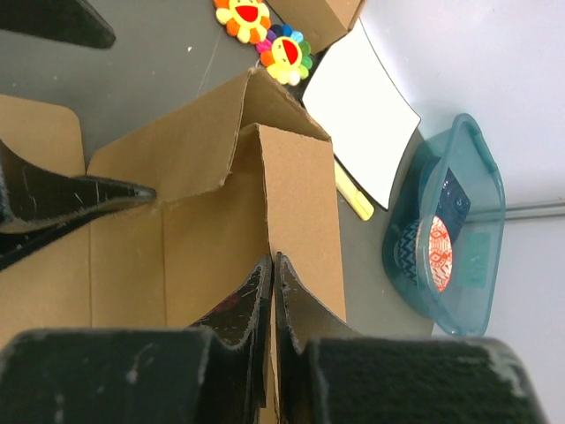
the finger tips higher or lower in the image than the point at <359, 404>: higher
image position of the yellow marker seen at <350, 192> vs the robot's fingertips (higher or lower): higher
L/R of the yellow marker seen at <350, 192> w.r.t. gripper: right
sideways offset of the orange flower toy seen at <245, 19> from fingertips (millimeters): left by 35
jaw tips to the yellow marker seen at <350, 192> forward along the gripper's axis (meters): 0.247
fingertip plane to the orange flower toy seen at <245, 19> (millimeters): 319
